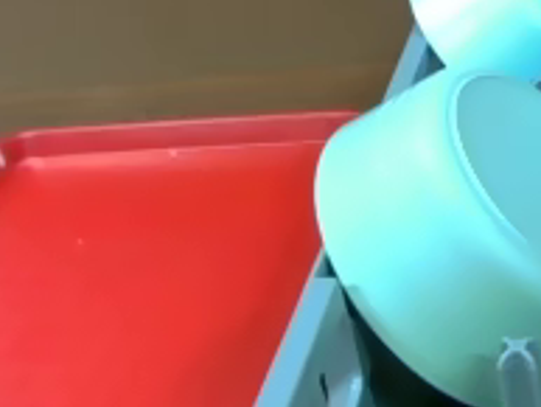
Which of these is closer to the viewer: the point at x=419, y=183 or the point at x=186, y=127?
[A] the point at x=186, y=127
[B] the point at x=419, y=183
B
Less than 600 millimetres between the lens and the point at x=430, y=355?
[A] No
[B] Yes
B
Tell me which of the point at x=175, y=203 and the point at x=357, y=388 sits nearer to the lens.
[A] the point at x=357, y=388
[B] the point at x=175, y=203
A
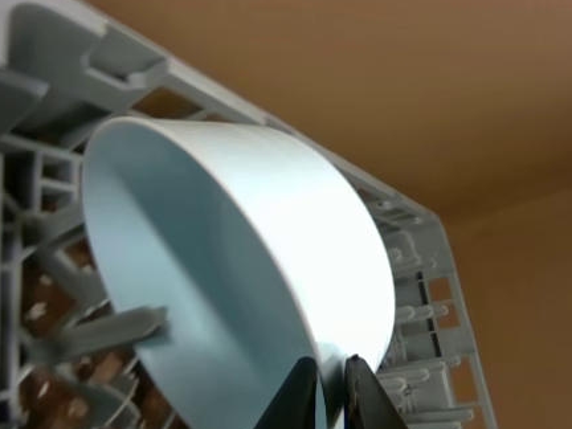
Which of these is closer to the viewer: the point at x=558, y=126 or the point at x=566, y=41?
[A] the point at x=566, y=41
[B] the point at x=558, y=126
A
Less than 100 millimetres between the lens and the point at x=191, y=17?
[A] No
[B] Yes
A
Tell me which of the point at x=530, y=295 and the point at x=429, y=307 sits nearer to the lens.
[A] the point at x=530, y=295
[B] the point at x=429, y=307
B
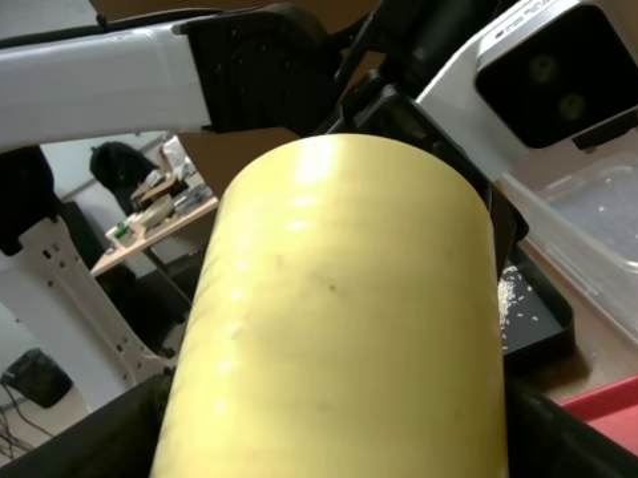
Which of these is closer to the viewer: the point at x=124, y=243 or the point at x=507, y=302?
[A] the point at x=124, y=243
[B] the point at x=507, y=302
B
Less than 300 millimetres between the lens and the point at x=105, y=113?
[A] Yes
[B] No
A
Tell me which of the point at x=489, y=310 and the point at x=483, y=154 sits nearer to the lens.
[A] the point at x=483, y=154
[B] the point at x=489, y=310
B
